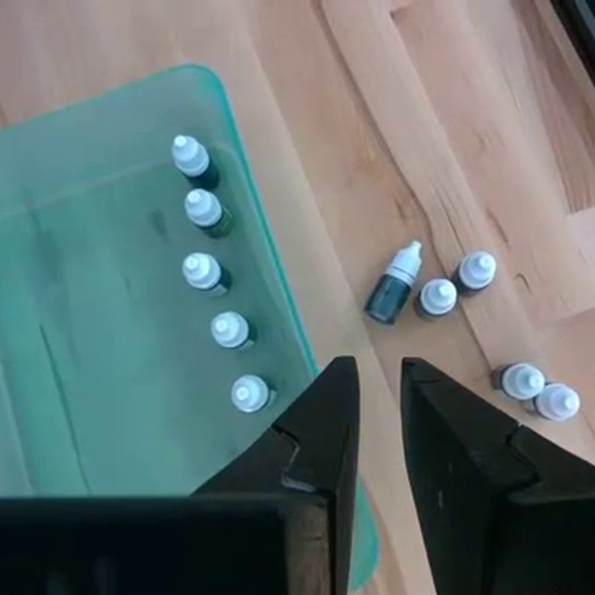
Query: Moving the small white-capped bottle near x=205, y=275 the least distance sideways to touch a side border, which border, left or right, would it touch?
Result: Left.
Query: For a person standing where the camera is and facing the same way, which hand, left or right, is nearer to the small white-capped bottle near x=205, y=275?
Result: Left.
